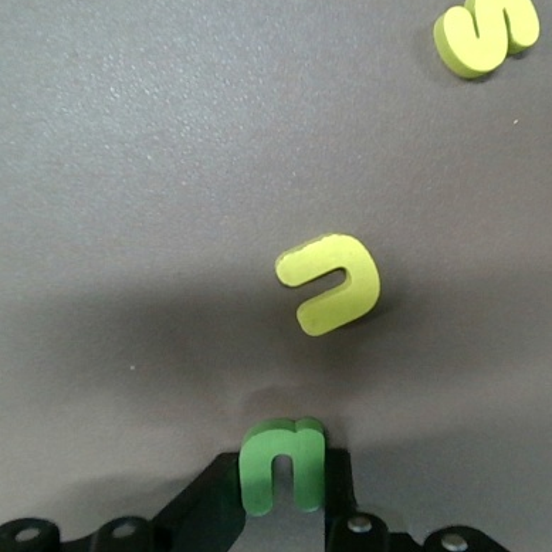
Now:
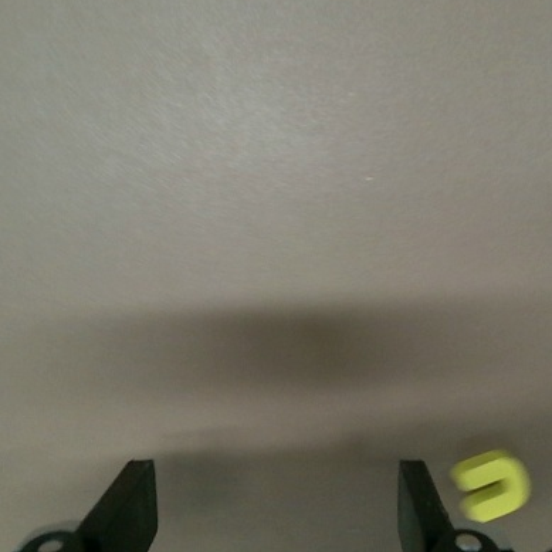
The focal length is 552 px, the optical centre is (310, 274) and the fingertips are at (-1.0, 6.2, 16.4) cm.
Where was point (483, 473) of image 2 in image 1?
[317, 257]
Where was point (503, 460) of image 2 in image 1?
[342, 237]
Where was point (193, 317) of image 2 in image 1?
out of view
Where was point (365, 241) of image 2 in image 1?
out of view
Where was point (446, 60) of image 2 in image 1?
out of view
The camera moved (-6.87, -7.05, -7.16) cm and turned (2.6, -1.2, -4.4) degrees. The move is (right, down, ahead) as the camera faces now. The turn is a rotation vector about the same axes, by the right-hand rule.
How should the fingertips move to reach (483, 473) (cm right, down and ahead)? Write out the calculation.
Same point in image 1: (317, 257)
Lens distortion: small
Corrected for the turn = (317, 257) rotated by (-2.6, 1.2, 4.4) degrees = (329, 283)
Parallax in y = 283 - 473 = -190 px
Pixels from centre = 283 - 274 = 9 px
Depth = (focal length · move down - pixels from centre · move ahead) / parallax = (552 · (-7.05) - 9 · (-7.16)) / (-190) = (-3891.6 - (-64.44)) / (-190) = -3827.16 / (-190) = 20.1 cm
Right of the camera = (x - centre x) · depth / focal length = (483 - 310) · 20.1 / 552 = 6.3 cm
Down from the camera = (y - centre y) · depth / focal length = (473 - 274) · 20.1 / 552 = 7.2 cm
Offset = (right, down, depth) - fingertips = (6.3, 7.2, 20.1) - (-1.0, 6.2, 16.4) = (7.3, 1.0, 3.7) cm
Between the fingers? no
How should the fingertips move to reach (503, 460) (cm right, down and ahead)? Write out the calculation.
Same point in image 1: (342, 237)
Lens distortion: small
Corrected for the turn = (342, 237) rotated by (-2.6, 1.2, 4.4) degrees = (355, 265)
Parallax in y = 265 - 460 = -195 px
Pixels from centre = 265 - 274 = -9 px
Depth = (focal length · move down - pixels from centre · move ahead) / parallax = (552 · (-7.05) - (-9) · (-7.16)) / (-195) = (-3891.6 - 64.44) / (-195) = -3956.04 / (-195) = 20.3 cm
Right of the camera = (x - centre x) · depth / focal length = (503 - 310) · 20.3 / 552 = 7.1 cm
Down from the camera = (y - centre y) · depth / focal length = (460 - 274) · 20.3 / 552 = 6.8 cm
Offset = (right, down, depth) - fingertips = (7.1, 6.8, 20.3) - (-1.0, 6.2, 16.4) = (8.1, 0.6, 3.9) cm
Between the fingers? no
